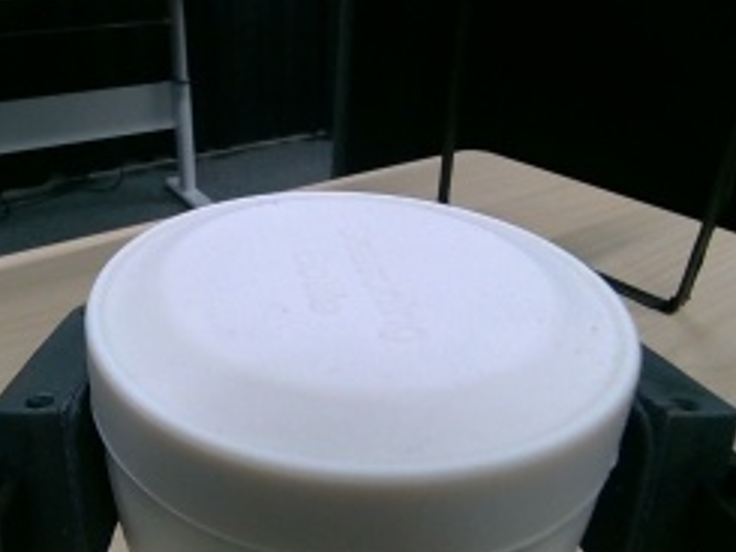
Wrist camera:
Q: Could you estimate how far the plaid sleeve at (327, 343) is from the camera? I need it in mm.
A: I can't tell, because I don't see any plaid sleeve.
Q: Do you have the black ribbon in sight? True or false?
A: false
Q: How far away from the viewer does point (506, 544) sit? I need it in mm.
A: Approximately 63 mm.
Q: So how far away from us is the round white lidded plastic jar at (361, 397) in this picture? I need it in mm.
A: Looks like 62 mm.
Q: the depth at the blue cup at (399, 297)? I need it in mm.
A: No blue cup in view, so I can't say.
